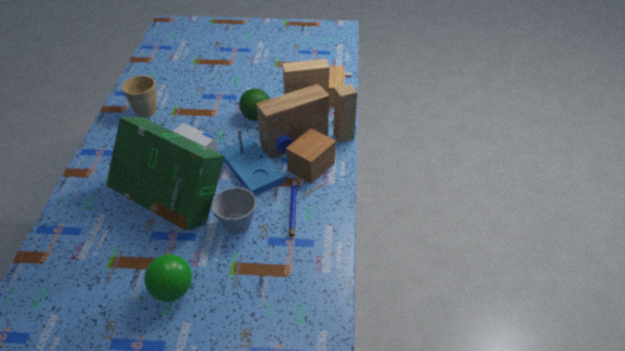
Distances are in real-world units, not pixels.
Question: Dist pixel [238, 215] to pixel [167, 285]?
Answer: 18 cm

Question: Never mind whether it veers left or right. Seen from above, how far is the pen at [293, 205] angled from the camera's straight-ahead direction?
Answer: 1 deg

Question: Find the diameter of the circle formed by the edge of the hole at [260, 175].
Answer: 3 cm

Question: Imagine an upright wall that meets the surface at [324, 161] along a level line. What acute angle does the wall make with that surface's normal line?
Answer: 90 deg

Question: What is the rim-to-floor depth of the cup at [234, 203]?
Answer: 4 cm

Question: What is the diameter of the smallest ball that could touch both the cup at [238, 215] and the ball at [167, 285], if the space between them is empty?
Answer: 8 cm

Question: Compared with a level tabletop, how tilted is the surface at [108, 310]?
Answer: 0 deg

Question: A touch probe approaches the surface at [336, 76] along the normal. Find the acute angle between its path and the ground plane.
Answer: 90 deg

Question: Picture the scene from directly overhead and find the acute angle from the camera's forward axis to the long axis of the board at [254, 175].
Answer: 32 deg

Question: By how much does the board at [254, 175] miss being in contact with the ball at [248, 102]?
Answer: 5 cm

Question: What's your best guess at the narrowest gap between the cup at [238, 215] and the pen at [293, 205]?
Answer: 6 cm

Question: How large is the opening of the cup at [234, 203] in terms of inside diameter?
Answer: 6 cm

